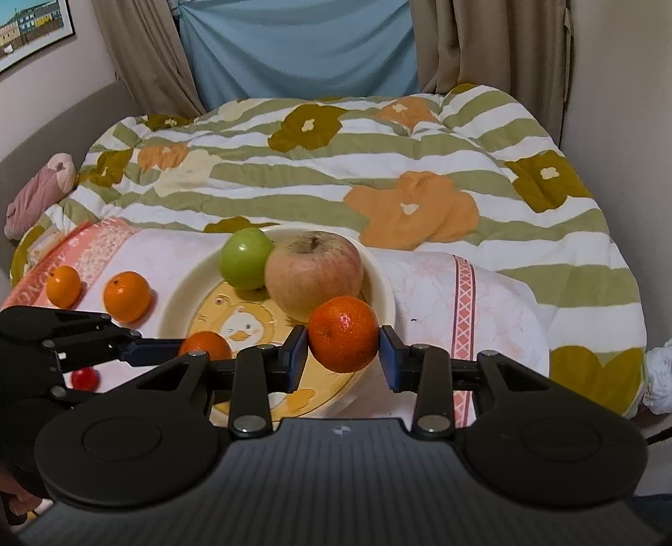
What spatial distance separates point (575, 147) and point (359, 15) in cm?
103.9

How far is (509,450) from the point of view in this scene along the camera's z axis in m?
0.044

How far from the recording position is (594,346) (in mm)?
343

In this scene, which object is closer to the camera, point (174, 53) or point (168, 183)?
point (168, 183)

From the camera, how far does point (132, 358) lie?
15.2 cm

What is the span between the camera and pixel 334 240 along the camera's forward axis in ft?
0.750

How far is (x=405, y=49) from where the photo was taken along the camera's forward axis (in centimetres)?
112.1

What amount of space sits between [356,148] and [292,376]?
730 mm

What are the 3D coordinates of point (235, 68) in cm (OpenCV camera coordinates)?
(-53.3, -97.1, 131.3)

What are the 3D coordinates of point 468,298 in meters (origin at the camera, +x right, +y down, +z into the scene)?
(0.108, 0.032, 0.249)

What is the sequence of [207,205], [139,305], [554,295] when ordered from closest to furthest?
[139,305] < [554,295] < [207,205]

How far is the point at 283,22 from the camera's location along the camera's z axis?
1117 millimetres

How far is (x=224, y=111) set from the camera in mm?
1198

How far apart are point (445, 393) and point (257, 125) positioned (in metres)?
1.107

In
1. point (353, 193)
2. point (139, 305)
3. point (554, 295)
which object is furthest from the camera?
point (353, 193)

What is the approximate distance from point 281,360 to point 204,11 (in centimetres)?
172.8

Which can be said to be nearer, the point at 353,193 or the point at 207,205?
the point at 353,193

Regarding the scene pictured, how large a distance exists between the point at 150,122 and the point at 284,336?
1.499 metres

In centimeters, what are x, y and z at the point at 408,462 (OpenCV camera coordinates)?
(1.2, 3.6, 4.6)

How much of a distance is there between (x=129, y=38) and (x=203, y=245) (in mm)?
1605

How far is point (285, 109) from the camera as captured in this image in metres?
1.005

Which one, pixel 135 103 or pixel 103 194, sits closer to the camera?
pixel 103 194

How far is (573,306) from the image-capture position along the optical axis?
0.387m
